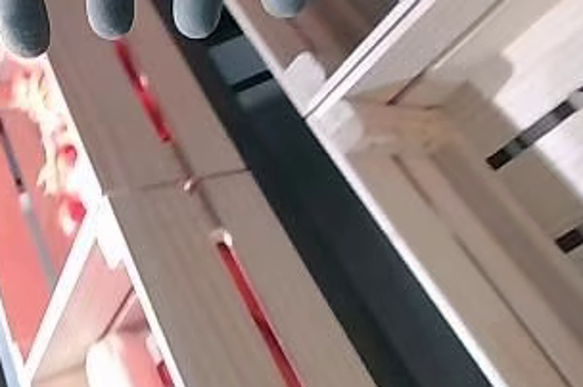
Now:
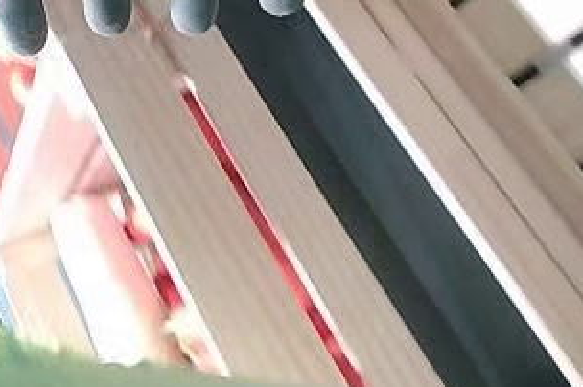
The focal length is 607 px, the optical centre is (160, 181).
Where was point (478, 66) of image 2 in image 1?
[521, 229]
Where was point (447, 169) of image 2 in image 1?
[492, 339]
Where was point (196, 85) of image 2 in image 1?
[232, 237]
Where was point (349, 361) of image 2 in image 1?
out of view
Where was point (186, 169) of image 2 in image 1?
[219, 325]
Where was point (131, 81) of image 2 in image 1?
[168, 233]
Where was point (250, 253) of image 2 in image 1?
out of view
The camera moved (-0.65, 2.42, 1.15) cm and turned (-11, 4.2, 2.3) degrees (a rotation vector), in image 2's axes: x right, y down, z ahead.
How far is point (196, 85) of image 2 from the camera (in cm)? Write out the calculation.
Match in image 1: (232, 237)
Lens distortion: small
Without the rotation = (232, 237) rotated by (11, -4.2, -2.3) degrees = (187, 118)
Disparity in y = 118 - 85 = 33 px
Pixels from centre = 118 - 181 = -63 px
Depth = (focal length * move down - pixels from centre * move ahead) / disparity = (607 * 2.42 - (-63) * 1.15) / 33 = (1468.94 - (-72.45)) / 33 = 1541.39 / 33 = 46.7 cm
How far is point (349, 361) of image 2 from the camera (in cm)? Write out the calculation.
Match in image 1: out of view, so can't triangulate
Depth: about 39.5 cm
